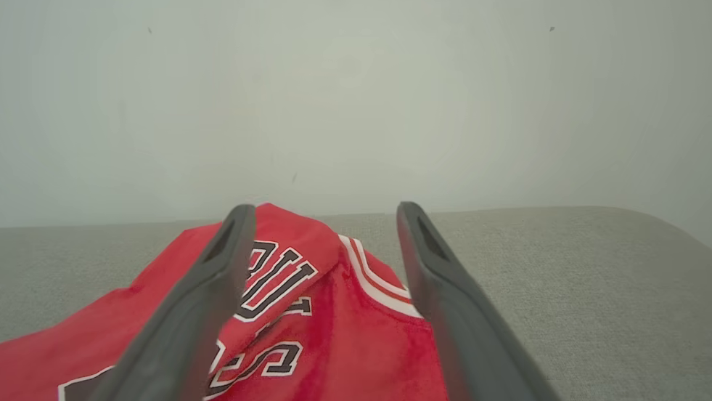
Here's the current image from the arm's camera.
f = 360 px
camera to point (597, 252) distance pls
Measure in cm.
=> 35.7 centimetres.
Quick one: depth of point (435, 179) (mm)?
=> 591 millimetres.
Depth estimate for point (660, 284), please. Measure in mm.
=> 307 millimetres.
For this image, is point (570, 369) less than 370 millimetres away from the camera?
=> Yes.
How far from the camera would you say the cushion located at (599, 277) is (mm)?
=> 315 millimetres.
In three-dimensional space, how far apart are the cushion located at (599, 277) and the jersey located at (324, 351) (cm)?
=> 25.3 centimetres.
